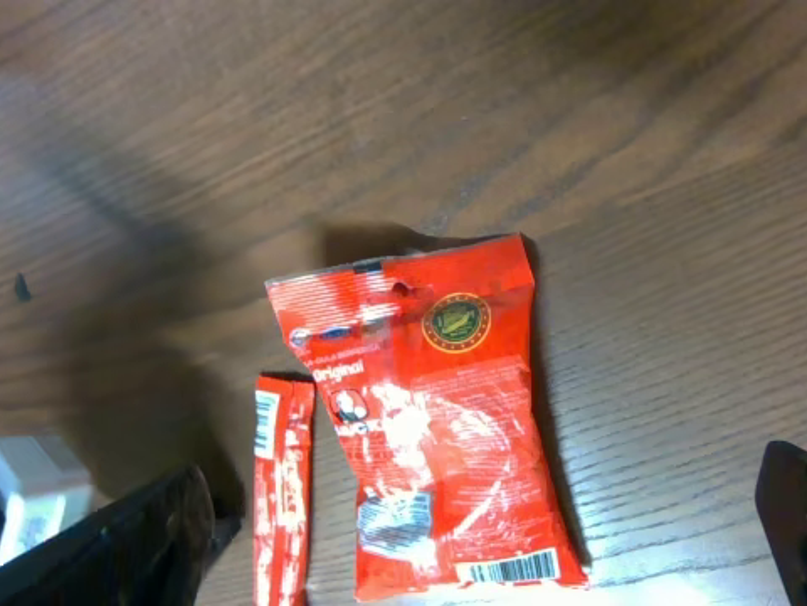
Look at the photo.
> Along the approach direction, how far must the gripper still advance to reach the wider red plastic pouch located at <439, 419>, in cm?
11.3
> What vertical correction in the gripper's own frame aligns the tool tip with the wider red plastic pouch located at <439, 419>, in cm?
down: 6.8
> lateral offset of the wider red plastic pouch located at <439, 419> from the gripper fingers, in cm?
left: 1.3
